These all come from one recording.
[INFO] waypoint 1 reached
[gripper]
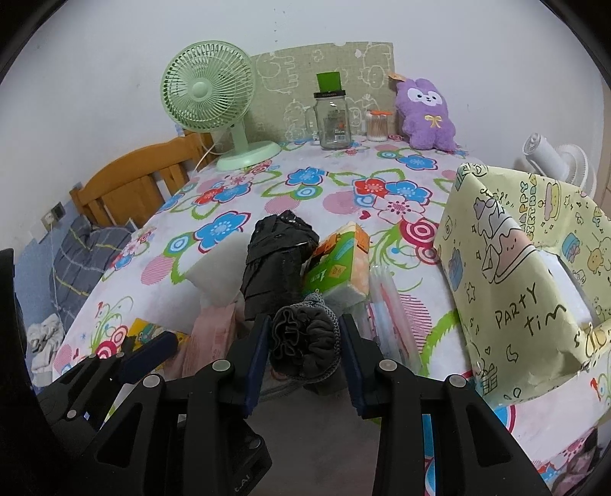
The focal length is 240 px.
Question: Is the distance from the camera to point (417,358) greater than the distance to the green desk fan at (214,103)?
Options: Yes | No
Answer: No

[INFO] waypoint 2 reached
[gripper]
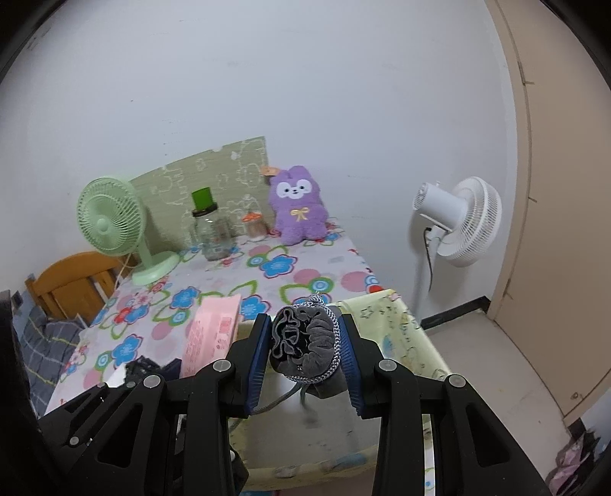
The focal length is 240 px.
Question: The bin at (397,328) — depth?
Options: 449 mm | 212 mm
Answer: 212 mm

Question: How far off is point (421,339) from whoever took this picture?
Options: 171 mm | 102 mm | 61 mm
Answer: 171 mm

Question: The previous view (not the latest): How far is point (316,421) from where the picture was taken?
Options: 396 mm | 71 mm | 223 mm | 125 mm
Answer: 125 mm

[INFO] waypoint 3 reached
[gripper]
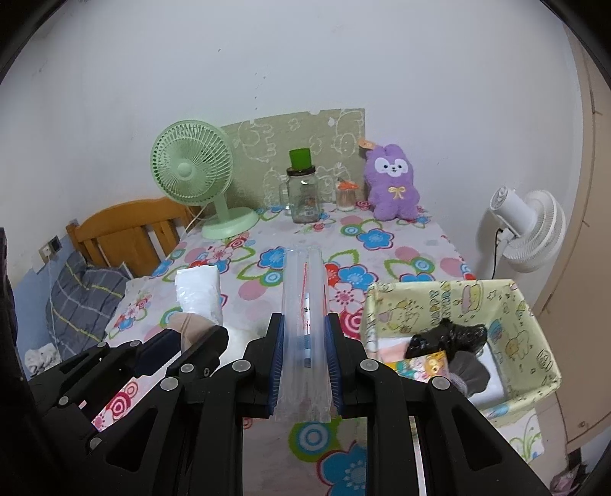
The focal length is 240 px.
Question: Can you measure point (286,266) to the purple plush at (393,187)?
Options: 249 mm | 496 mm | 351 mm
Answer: 496 mm

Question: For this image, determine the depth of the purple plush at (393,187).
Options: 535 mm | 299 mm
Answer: 535 mm

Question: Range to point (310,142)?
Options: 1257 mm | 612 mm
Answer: 612 mm

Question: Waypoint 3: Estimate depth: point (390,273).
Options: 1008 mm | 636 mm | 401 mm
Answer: 401 mm

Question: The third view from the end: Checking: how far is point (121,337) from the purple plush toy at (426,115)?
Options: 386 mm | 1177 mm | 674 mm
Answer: 674 mm

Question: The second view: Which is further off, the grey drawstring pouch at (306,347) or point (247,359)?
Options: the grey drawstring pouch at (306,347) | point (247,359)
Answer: the grey drawstring pouch at (306,347)

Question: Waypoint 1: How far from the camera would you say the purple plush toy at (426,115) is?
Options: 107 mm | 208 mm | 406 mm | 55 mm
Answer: 406 mm

